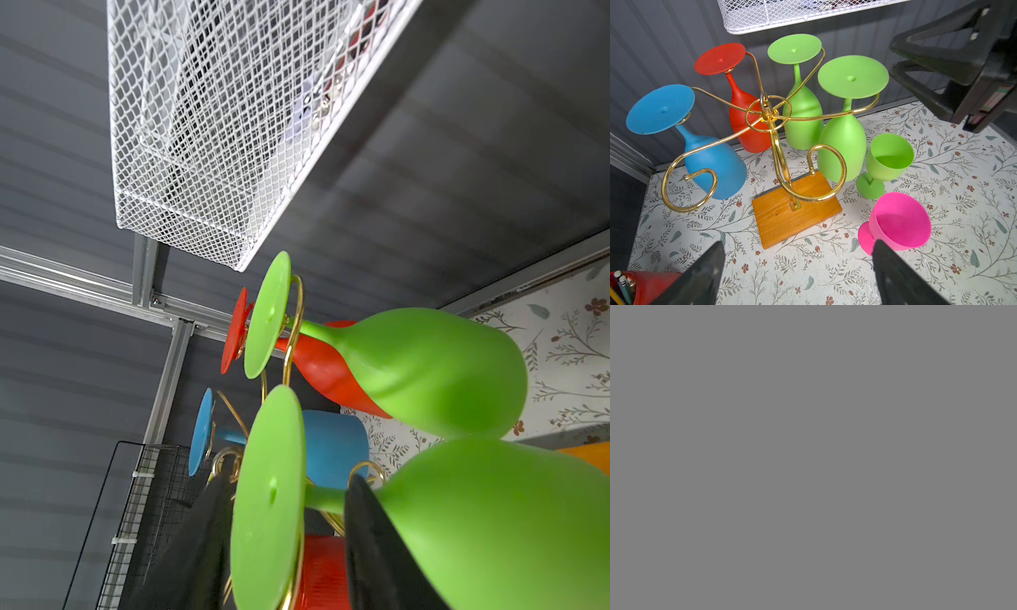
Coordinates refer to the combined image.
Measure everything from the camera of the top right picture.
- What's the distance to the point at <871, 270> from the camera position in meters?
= 0.393
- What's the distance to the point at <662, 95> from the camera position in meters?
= 0.195
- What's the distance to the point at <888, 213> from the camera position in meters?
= 0.362
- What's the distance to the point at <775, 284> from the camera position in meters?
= 0.374
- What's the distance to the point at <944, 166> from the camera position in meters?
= 0.534
